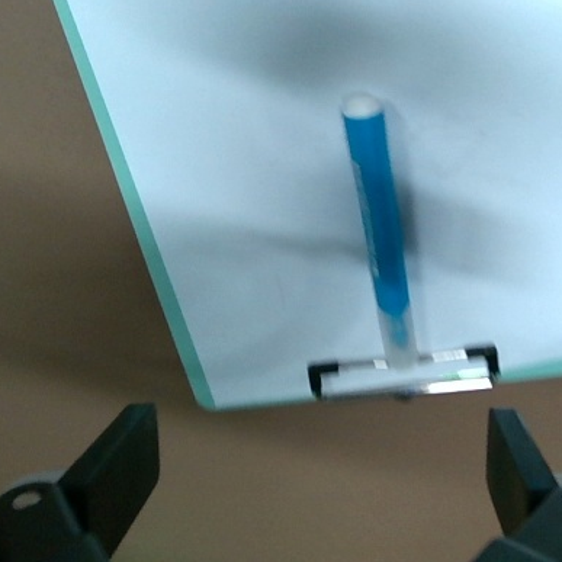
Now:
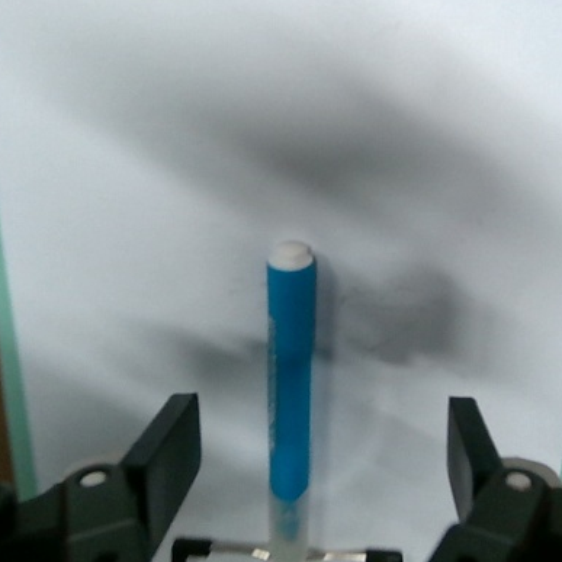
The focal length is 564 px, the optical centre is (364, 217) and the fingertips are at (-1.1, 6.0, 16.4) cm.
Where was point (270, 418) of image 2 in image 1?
[369, 246]
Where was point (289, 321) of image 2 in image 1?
[371, 161]
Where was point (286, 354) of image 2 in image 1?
[374, 189]
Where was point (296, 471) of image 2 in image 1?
[398, 290]
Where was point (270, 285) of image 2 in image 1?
[349, 135]
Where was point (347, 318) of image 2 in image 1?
[419, 151]
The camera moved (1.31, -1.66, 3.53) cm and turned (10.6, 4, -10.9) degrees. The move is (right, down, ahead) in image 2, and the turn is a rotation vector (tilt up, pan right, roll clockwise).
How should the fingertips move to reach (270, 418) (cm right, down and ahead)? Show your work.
Same point in image 1: (369, 246)
Lens distortion: small
With the camera's turn undone = (369, 246) rotated by (-10.6, -4, 10.9) degrees = (313, 349)
Parallax in y = 349 − 418 = -69 px
Pixels from centre = 349 − 217 = 132 px
Depth = (focal length × move down − pixels from centre × move ahead) / parallax = (564 × (-1.66) − 132 × 3.53) / (-69) = (-936.24 − 465.96) / (-69) = -1402.2 / (-69) = 20.3 cm
Right of the camera = (x − centre x) × depth / focal length = (270 − 364) × 20.3 / 564 = -3.4 cm
Down from the camera = (y − centre y) × depth / focal length = (418 − 217) × 20.3 / 564 = 7.2 cm
From the fingertips = (right, down, depth) − fingertips = (-3.4, 7.2, 20.3) − (-1.1, 6.0, 16.4) = (-2.3, 1.2, 3.9) cm
Is that point where the fingertips would close? no
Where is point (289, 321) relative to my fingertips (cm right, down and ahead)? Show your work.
Same point in image 1: (371, 161)
Lens distortion: small
With the camera's turn undone = (371, 161) rotated by (-10.6, -4, 10.9) degrees = (332, 264)
Parallax in y = 264 − 321 = -57 px
Pixels from centre = 264 − 217 = 47 px
Depth = (focal length × move down − pixels from centre × move ahead) / parallax = (564 × (-1.66) − 47 × 3.53) / (-57) = (-936.24 − 165.91) / (-57) = -1102.15 / (-57) = 19.3 cm
Right of the camera = (x − centre x) × depth / focal length = (289 − 364) × 19.3 / 564 = -2.6 cm
Down from the camera = (y − centre y) × depth / focal length = (321 − 217) × 19.3 / 564 = 3.6 cm
From the fingertips = (right, down, depth) − fingertips = (-2.6, 3.6, 19.3) − (-1.1, 6.0, 16.4) = (-1.5, -2.4, 2.9) cm
Is that point where the fingertips would close? no
